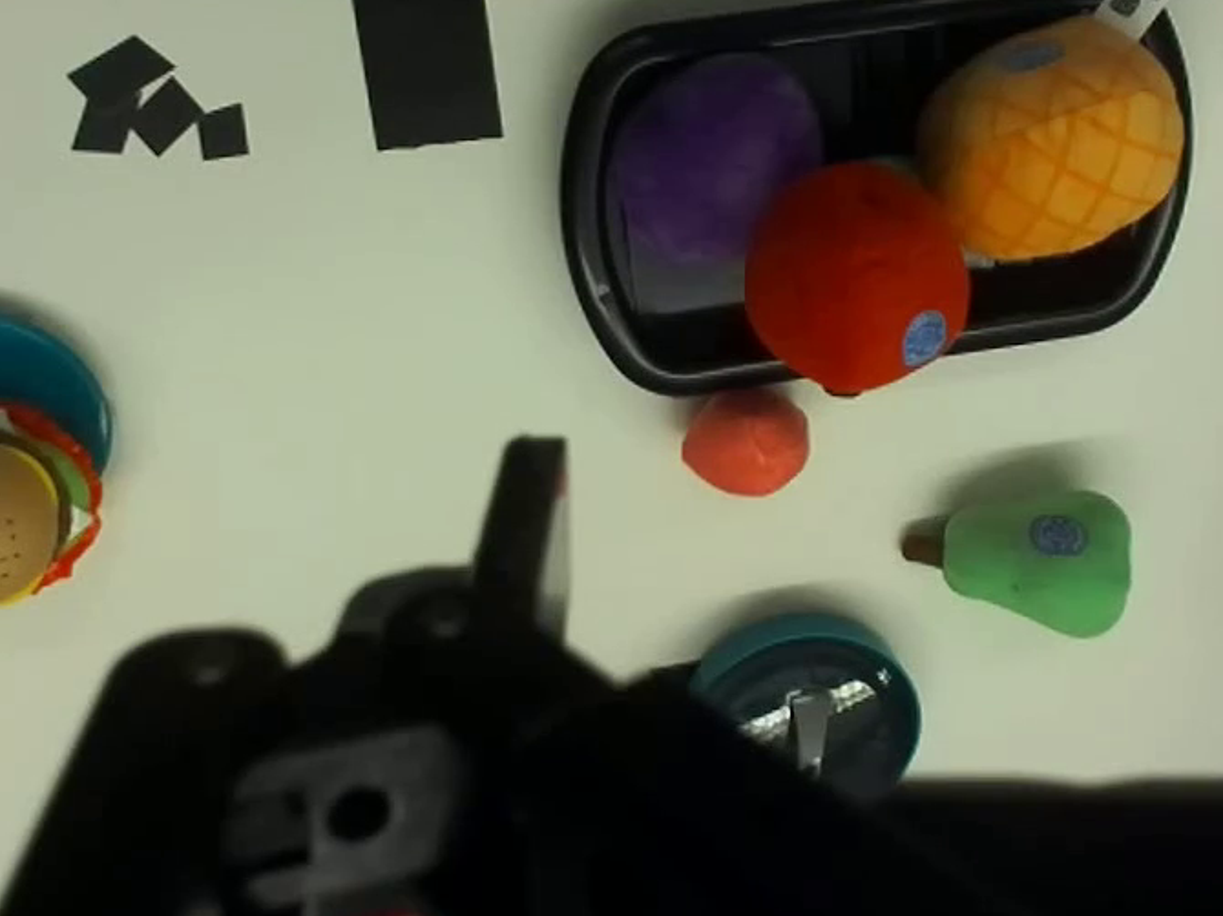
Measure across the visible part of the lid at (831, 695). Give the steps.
Physical size ≈ 10.8 cm
Edge pixels: (726, 631), (916, 747)
Size in the image = √((916 - 726)² + (747 - 631)²) = 223 px
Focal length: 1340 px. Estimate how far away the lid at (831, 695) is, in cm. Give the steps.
Distance = focal length × physical size / size in the image = 1340 × 10.8 / 223 = 64.9 cm
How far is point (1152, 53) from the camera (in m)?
0.53
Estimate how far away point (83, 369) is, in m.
0.54
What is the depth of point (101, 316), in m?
0.54
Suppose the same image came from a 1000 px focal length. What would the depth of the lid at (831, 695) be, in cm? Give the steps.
Distance = focal length × physical size / size in the image = 1000 × 10.8 / 223 = 48.4 cm
